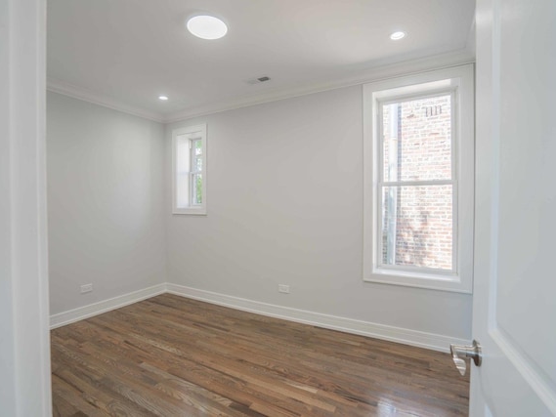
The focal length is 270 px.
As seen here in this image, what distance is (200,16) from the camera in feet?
6.58

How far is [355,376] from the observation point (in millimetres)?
2206

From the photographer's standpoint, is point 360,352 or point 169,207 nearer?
point 360,352

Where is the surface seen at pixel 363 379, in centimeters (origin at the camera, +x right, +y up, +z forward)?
(68, -136, 217)

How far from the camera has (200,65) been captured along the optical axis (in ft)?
8.98

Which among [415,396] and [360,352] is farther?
[360,352]

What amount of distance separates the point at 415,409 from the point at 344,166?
7.14 feet

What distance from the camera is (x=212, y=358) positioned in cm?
243

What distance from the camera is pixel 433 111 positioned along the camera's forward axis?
283 centimetres

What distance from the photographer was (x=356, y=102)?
2.97 m

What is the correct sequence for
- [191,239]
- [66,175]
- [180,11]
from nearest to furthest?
[180,11] → [66,175] → [191,239]

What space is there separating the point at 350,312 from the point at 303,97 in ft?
8.34

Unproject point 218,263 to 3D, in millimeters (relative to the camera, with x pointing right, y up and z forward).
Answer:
(-862, -786, 3867)

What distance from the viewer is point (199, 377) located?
85.0 inches

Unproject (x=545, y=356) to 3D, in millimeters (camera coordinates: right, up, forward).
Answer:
(422, -235, 441)

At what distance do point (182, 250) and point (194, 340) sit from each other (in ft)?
5.63

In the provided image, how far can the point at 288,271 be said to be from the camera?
11.0ft

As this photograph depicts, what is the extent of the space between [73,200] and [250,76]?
259 centimetres

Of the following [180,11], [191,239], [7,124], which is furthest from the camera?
[191,239]

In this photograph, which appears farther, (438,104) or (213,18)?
(438,104)

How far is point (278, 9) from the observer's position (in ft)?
6.39

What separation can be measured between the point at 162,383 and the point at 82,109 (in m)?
3.25

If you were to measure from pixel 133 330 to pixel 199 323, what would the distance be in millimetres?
717
